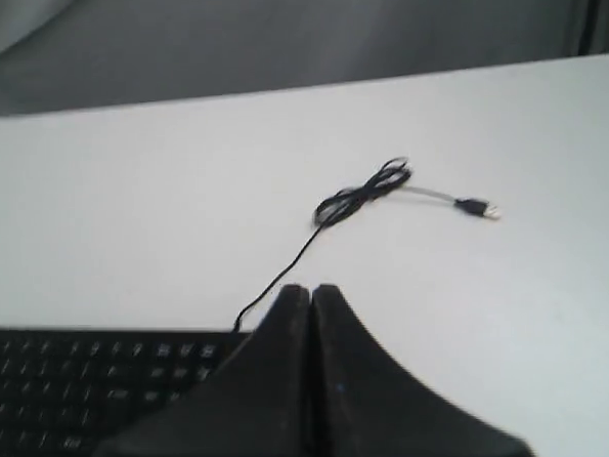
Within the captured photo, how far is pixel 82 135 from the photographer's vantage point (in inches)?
26.16

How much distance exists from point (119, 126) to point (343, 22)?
0.57 metres

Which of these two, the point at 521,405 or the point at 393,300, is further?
the point at 393,300

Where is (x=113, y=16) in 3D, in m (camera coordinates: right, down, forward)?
(-0.391, -0.432, 1.020)

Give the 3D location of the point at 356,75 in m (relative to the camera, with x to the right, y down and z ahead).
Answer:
(0.118, -0.346, 1.127)

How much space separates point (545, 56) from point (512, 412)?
0.95m

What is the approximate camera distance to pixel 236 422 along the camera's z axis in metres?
0.06

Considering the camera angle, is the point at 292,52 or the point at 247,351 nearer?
the point at 247,351

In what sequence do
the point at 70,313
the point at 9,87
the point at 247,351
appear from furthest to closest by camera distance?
the point at 9,87 → the point at 70,313 → the point at 247,351

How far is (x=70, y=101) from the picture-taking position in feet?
3.94

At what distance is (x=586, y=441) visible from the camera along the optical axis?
0.35m

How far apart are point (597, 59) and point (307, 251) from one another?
0.41 meters

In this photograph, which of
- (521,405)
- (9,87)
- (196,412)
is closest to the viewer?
(196,412)

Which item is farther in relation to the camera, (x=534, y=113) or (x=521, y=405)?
(x=534, y=113)

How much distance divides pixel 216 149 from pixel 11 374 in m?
0.31

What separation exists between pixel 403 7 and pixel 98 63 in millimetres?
669

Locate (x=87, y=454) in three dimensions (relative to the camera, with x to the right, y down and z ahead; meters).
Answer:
(-0.157, 0.163, 0.376)

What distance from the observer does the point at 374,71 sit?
1.12 m

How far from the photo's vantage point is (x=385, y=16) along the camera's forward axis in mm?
1020

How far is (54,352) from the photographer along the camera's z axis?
17.08 inches

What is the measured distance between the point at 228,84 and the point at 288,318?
112.0cm

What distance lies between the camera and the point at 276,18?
3.366 feet

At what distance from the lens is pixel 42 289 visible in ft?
1.68
